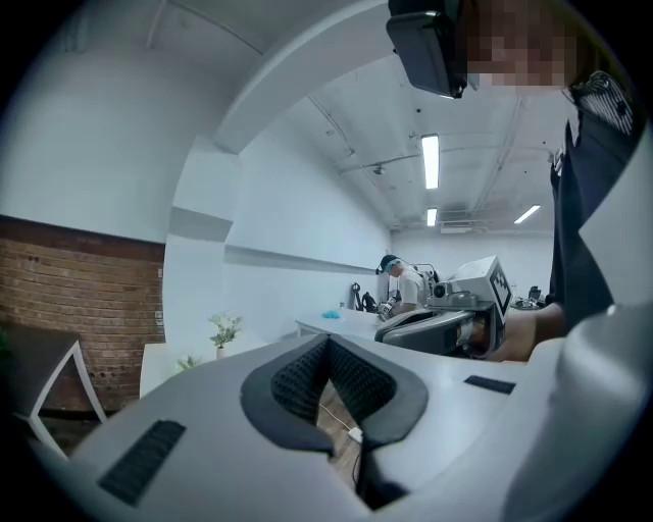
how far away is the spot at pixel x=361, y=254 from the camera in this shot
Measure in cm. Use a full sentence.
The spot at pixel x=361, y=254 sits 319.2 cm from the camera.
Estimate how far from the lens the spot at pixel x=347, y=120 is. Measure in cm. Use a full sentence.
The spot at pixel x=347, y=120 appears at a camera distance of 165.6 cm.
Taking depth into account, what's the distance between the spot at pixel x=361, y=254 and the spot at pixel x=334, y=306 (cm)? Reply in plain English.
Straight-line distance, the spot at pixel x=361, y=254 to the spot at pixel x=334, y=306: 125.6 cm.
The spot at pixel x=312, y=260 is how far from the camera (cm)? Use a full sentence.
The range from the camera to the spot at pixel x=312, y=260 is 216.6 cm.
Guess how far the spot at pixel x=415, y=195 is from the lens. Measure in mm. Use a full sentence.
The distance between the lens and the spot at pixel x=415, y=195 is 3313 mm.
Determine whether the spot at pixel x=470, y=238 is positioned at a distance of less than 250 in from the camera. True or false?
True.
